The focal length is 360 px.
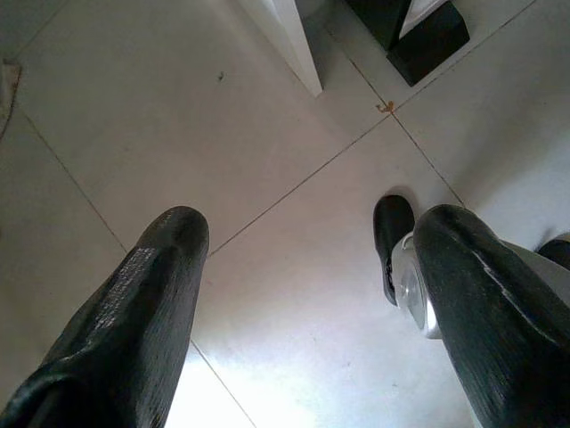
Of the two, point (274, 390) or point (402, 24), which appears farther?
point (274, 390)

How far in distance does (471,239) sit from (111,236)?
0.75 m

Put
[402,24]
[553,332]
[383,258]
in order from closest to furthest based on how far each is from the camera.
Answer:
[553,332]
[402,24]
[383,258]

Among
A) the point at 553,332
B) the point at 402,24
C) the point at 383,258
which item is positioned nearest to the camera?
the point at 553,332

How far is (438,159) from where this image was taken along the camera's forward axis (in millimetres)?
608

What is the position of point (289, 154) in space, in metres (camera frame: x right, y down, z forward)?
(0.003, -0.103, 0.640)

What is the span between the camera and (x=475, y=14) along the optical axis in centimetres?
58.7

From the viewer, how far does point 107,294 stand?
0.06 meters

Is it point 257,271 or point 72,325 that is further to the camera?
point 257,271

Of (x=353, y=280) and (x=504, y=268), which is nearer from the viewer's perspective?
(x=504, y=268)

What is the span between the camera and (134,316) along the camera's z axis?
6.0 centimetres

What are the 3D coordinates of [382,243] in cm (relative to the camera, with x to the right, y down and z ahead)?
(15.5, 5.0, 59.8)

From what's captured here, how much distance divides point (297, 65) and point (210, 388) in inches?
23.48

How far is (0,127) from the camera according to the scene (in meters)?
0.78

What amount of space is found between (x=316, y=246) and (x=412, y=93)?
30.7 cm

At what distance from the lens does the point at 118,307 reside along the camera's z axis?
6.1 cm

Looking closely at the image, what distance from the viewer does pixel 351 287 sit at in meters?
0.64

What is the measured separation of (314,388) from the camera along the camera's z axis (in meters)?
0.66

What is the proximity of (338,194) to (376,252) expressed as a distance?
12.0 centimetres

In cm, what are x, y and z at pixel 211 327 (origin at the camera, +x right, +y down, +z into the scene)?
(-14.5, 21.7, 68.7)

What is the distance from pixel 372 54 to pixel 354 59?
0.03 m

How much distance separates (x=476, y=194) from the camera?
0.60m

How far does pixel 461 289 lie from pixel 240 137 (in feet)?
1.99
